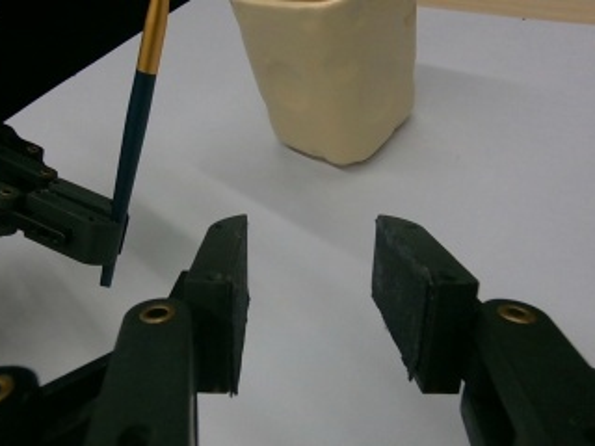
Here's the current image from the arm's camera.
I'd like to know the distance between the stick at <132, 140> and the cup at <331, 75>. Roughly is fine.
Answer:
Estimated: 11 centimetres.
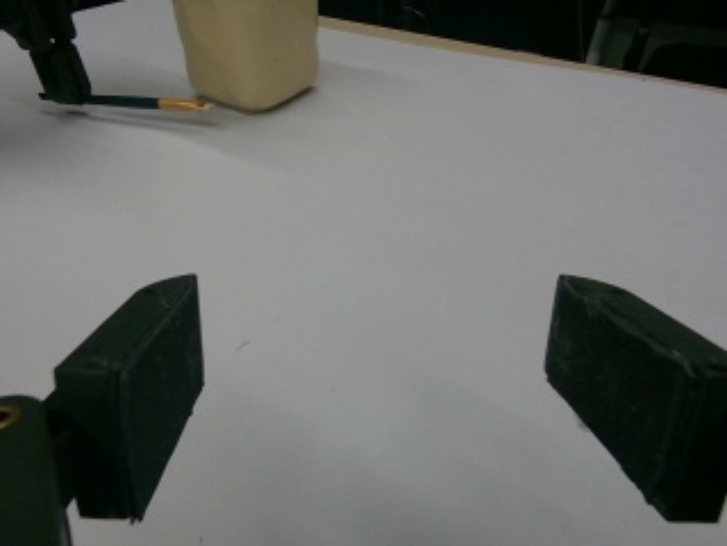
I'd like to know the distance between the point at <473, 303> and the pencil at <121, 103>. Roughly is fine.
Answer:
Estimated: 29 centimetres.
